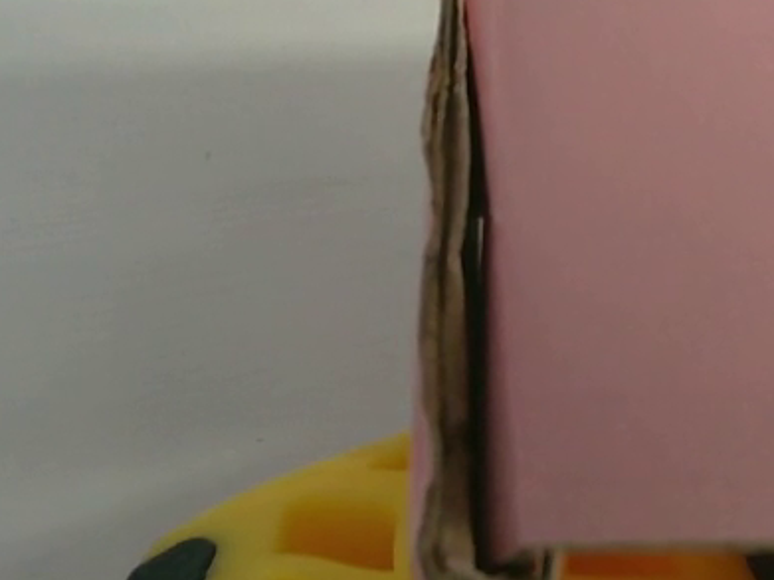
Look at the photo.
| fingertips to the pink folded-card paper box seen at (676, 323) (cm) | 4 |
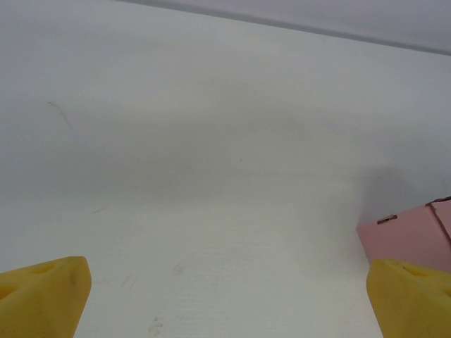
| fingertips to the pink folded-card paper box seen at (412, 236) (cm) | 24 |
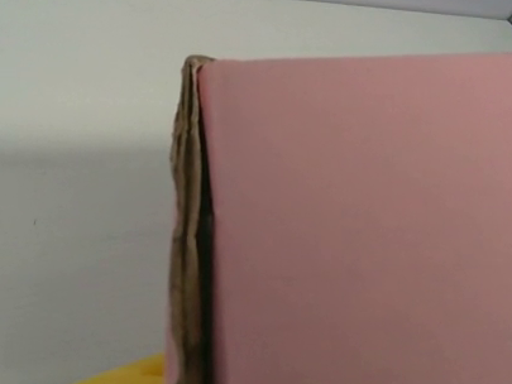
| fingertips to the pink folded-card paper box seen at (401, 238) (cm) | 5 |
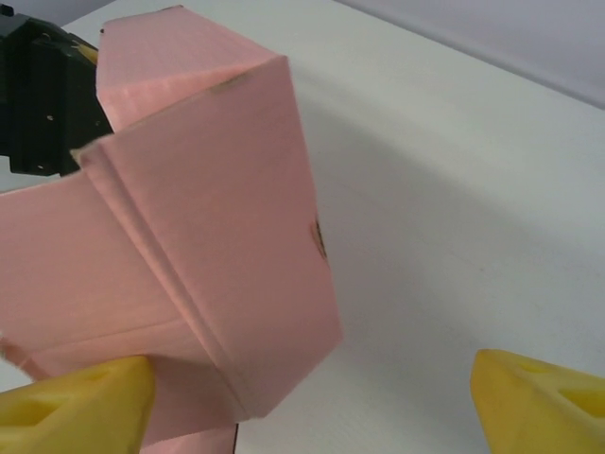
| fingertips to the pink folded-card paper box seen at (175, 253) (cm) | 4 |
